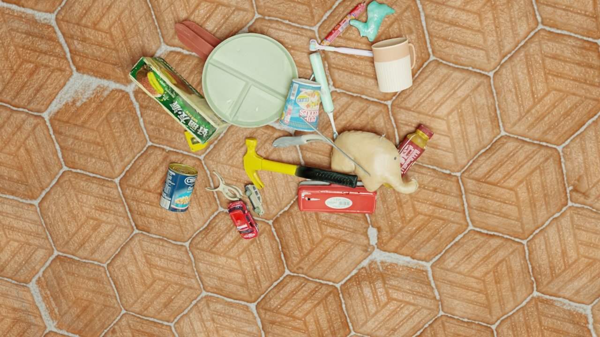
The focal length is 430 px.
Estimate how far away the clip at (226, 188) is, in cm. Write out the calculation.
Edge pixels: (213, 171), (240, 199)
True size ~ 10.3 cm
Size in pixels = sqrt((240 - 213)**2 + (199 - 171)**2) = 39 px
Depth = focal length * true size / size in pixels = 430 * 10.3 / 39 = 113.6 cm
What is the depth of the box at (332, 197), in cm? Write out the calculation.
Edge pixels: (298, 195), (376, 198)
True size ~ 20.2 cm
Size in pixels = sqrt((376 - 298)**2 + (198 - 195)**2) = 78 px
Depth = focal length * true size / size in pixels = 430 * 20.2 / 78 = 111.4 cm
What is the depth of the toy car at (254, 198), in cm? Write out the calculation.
Edge pixels: (248, 184), (262, 215)
True size ~ 8.9 cm
Size in pixels = sqrt((262 - 248)**2 + (215 - 184)**2) = 34 px
Depth = focal length * true size / size in pixels = 430 * 8.9 / 34 = 112.6 cm
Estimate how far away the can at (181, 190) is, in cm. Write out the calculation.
Edge pixels: (184, 164), (172, 211)
True size ~ 12.6 cm
Size in pixels = sqrt((184 - 172)**2 + (211 - 164)**2) = 49 px
Depth = focal length * true size / size in pixels = 430 * 12.6 / 49 = 110.6 cm
